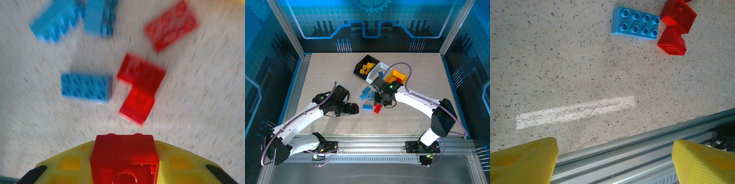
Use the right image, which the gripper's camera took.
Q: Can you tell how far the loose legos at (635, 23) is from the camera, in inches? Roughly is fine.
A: From the viewpoint of this photo, the loose legos at (635, 23) is 8 in away.
